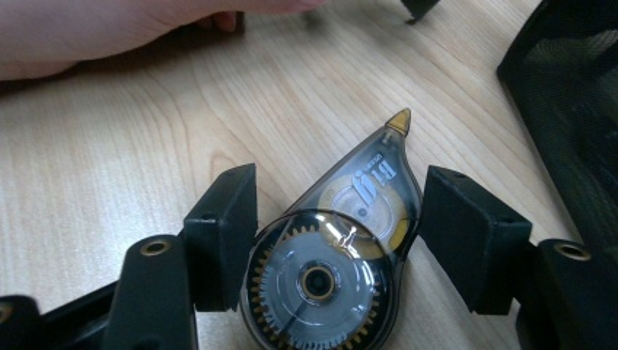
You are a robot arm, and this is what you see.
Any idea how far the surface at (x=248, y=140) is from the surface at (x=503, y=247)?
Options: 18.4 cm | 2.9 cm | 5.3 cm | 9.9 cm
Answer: 9.9 cm
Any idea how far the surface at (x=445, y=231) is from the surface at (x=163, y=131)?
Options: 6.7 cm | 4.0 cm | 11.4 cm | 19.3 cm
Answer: 11.4 cm
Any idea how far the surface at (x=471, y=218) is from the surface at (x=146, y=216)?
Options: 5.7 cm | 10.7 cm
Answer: 10.7 cm
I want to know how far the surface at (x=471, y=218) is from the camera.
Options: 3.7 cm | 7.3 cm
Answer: 7.3 cm
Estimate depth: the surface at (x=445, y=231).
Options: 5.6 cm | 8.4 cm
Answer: 8.4 cm
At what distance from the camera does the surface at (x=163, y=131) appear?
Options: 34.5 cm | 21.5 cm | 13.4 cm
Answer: 13.4 cm
